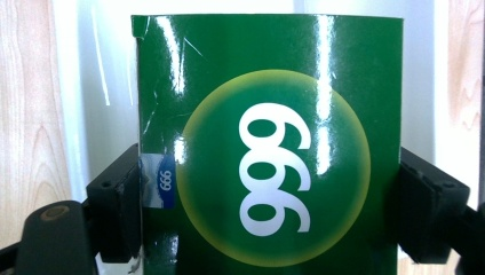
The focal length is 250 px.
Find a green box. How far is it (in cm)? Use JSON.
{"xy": [270, 88], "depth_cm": 7.0}
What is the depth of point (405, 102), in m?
0.28
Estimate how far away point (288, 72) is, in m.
0.07
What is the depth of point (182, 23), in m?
0.07
